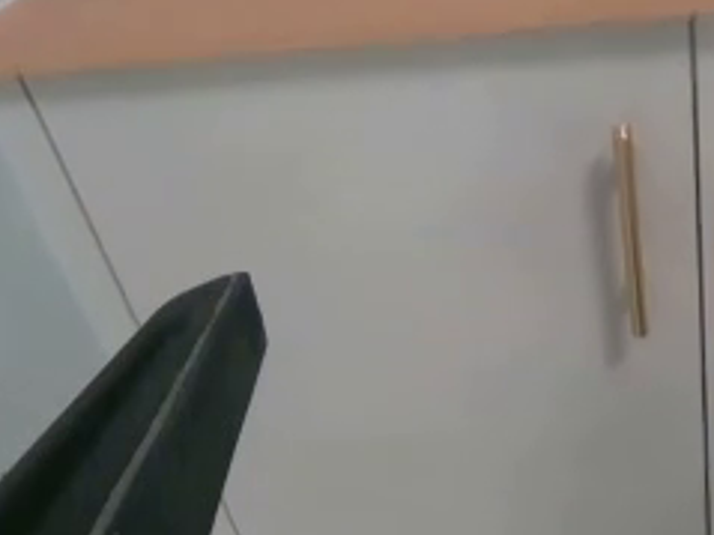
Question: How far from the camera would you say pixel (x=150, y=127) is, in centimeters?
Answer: about 63.7 centimeters

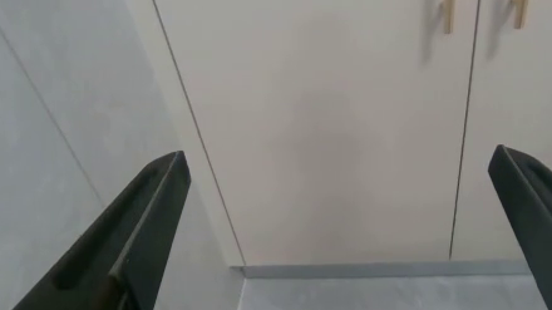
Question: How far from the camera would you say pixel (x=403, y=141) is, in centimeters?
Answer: about 61.6 centimeters

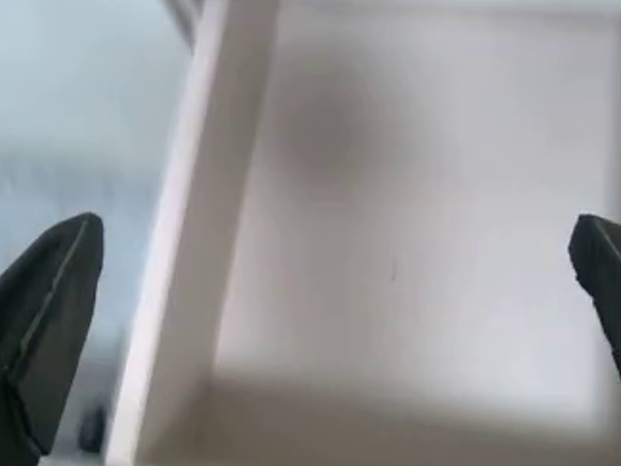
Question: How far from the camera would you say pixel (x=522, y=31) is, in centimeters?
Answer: about 56.9 centimeters

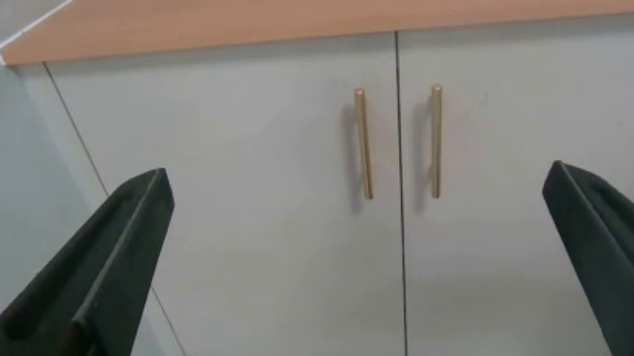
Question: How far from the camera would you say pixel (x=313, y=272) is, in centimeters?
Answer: about 76.0 centimeters

